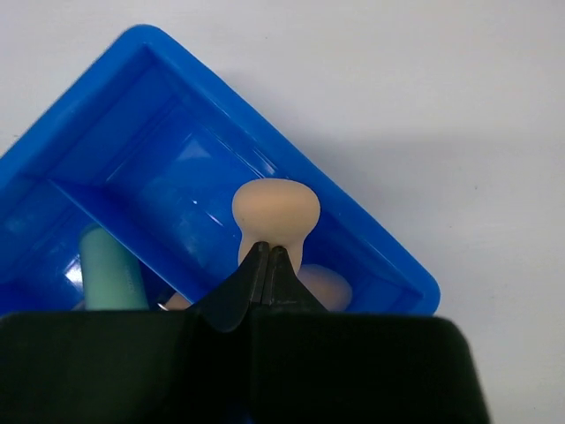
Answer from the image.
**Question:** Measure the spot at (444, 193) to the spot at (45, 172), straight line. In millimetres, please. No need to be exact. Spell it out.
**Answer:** Two hundred fifty-three millimetres.

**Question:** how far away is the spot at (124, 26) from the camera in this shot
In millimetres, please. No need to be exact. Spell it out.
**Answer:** Two hundred thirty-nine millimetres.

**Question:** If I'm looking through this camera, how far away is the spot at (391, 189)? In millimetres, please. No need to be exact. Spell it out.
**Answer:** Two hundred fifty-two millimetres.

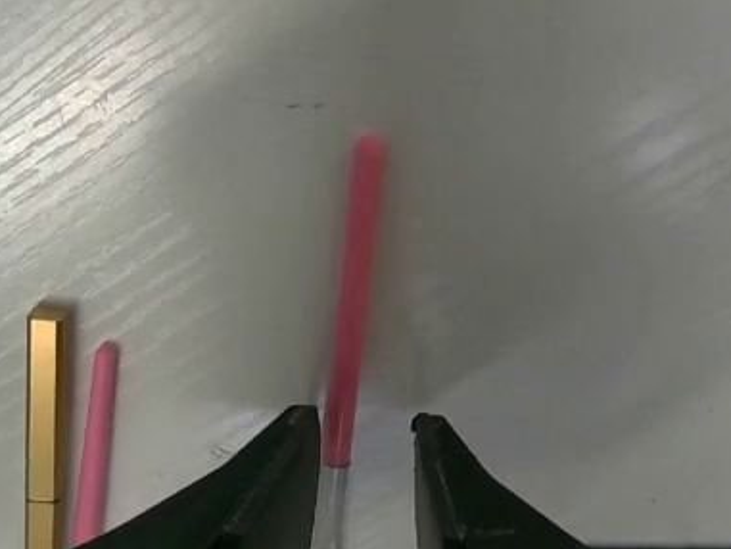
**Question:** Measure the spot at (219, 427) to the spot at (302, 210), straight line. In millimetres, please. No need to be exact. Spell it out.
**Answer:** Forty-eight millimetres.

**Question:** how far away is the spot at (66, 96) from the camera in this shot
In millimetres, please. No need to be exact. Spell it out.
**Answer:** One hundred twenty-eight millimetres.

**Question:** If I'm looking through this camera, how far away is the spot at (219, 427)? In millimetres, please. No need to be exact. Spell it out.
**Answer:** One hundred fifty-three millimetres.

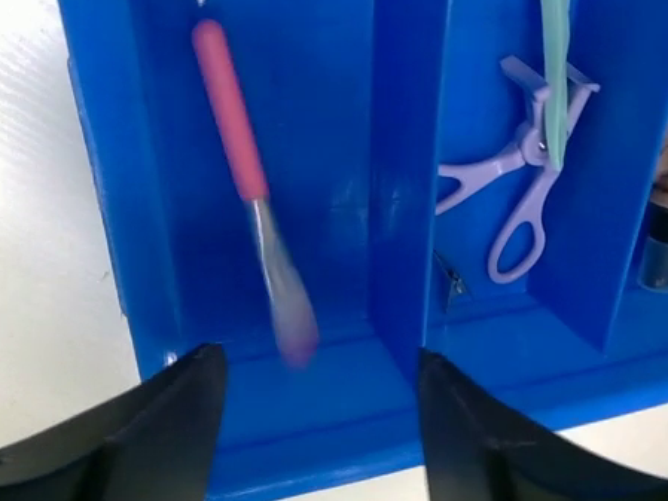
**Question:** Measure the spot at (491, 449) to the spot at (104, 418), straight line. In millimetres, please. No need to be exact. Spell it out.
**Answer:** Sixty-one millimetres.

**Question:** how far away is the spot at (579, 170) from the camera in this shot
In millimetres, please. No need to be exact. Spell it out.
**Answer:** Two hundred thirty-four millimetres.

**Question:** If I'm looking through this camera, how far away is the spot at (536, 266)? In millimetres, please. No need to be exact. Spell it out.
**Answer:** Two hundred seventy millimetres.

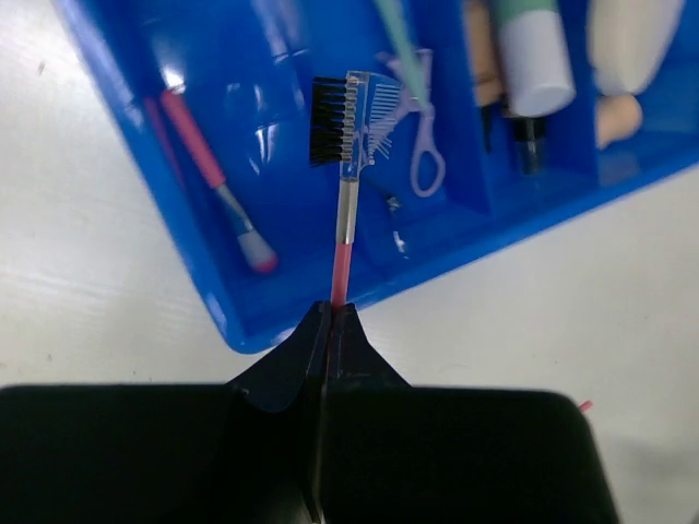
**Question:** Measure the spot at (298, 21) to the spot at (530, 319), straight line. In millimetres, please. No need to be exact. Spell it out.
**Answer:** Three hundred nine millimetres.

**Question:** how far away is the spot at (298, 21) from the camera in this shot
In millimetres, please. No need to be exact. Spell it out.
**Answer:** Two hundred forty-seven millimetres.

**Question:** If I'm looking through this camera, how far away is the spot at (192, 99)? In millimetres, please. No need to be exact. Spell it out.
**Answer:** Two hundred forty-five millimetres.

